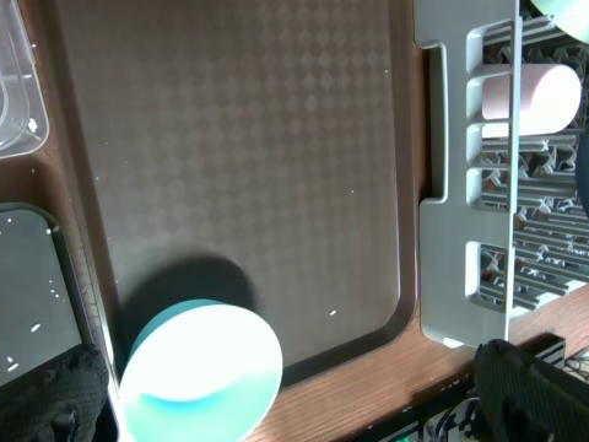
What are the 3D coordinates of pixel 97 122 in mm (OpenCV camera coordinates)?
(-134, -67, 268)

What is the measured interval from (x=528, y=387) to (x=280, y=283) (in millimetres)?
291

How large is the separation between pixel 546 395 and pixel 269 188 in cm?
28.3

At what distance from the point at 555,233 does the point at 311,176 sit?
351 mm

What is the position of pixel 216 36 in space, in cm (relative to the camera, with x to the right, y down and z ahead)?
(-5.9, -13.9, 29.8)

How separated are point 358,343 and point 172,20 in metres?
0.337

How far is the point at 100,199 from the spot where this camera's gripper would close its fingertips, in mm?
230

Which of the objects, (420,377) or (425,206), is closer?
(425,206)

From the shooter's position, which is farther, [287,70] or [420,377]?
[420,377]

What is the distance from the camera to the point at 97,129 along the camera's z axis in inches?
10.56

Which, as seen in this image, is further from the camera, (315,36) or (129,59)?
(315,36)

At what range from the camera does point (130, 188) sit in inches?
11.21

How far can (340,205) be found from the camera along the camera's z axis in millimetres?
377

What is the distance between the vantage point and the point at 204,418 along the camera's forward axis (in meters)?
0.328

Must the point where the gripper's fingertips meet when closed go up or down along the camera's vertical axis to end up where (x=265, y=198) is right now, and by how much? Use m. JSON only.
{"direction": "up", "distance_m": 0.053}

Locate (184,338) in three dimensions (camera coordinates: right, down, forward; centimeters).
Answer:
(-8.9, 9.5, 32.0)

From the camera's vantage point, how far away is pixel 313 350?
389 mm

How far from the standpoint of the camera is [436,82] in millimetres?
386

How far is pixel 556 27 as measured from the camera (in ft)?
1.280

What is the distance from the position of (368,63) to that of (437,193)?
147 mm

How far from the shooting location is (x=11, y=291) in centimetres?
25.8

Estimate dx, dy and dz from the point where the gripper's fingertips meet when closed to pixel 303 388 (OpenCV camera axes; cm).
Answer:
(1.1, 13.1, 29.6)

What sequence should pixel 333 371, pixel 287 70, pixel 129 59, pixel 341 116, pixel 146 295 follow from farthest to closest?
pixel 333 371 → pixel 341 116 → pixel 287 70 → pixel 146 295 → pixel 129 59

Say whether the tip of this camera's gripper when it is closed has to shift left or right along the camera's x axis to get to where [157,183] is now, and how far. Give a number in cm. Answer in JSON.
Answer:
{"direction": "left", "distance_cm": 9.9}

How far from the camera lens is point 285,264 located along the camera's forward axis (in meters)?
0.358

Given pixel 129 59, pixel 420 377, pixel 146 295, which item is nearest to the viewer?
pixel 129 59

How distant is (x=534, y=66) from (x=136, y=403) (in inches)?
16.51
